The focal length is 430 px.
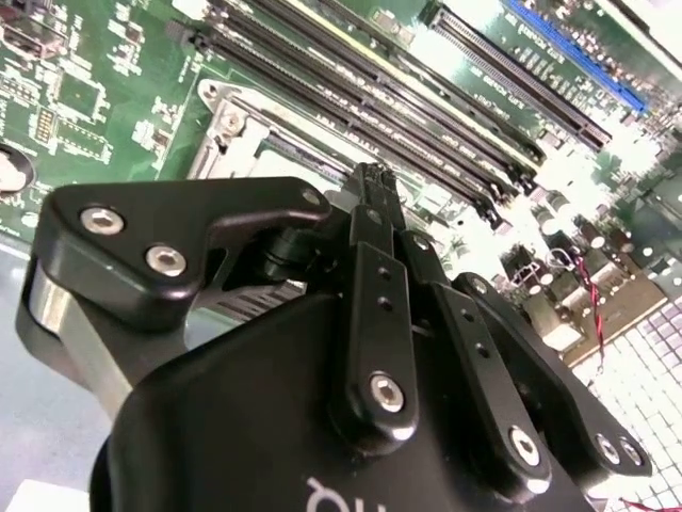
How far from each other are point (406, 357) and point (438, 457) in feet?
0.06

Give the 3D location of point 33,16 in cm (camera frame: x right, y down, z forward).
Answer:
(-10.9, -8.5, 14.9)

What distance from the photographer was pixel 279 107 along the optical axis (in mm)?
169

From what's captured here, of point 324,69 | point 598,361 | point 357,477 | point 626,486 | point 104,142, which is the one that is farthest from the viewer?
point 598,361

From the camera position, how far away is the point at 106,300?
0.07 metres

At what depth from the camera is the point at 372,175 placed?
158 mm

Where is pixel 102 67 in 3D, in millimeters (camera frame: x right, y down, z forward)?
(-92, -72, 162)

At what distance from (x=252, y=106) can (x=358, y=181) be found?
0.06 metres

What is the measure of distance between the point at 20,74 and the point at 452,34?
0.544 ft

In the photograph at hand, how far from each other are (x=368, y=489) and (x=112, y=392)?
1.71 inches

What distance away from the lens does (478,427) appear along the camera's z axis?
0.07m

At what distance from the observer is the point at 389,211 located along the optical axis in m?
0.14

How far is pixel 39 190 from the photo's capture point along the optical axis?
0.19 metres

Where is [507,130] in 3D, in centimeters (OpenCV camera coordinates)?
(7.1, -5.2, 17.6)

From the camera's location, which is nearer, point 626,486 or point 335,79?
point 626,486

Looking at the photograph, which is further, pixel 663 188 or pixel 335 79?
pixel 663 188

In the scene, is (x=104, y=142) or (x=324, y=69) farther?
(x=104, y=142)

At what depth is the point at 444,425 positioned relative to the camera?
0.08m

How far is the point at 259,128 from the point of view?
16.9 centimetres

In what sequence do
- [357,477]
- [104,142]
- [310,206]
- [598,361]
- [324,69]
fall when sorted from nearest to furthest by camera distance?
[357,477] → [310,206] → [324,69] → [104,142] → [598,361]

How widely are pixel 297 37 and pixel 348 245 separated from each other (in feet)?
0.30

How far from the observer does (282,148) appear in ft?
0.58

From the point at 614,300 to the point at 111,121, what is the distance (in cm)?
24.6
